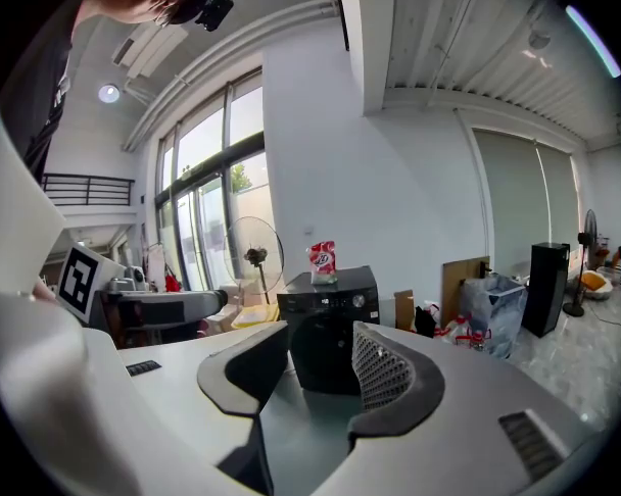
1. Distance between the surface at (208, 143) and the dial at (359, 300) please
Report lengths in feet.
11.5 feet
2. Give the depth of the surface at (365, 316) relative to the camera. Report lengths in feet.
2.5 feet
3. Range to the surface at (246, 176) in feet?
7.1 feet
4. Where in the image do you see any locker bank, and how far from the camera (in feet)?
No locker bank visible
